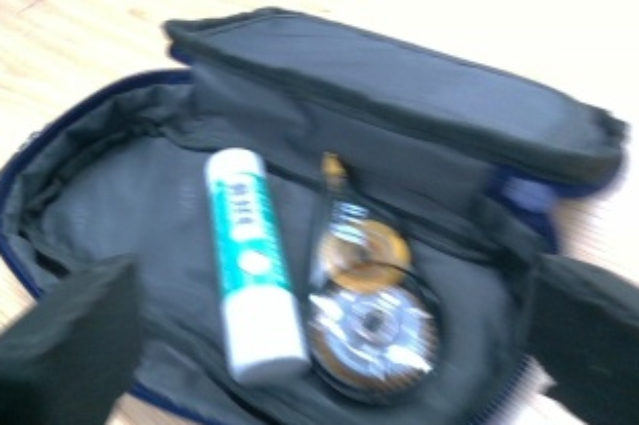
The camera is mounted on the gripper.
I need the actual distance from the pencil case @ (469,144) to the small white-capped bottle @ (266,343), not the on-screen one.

9.7 centimetres

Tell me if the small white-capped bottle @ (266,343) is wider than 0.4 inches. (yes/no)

Yes

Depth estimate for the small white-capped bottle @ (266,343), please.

14.2 centimetres

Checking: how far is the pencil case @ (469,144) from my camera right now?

15.4 centimetres

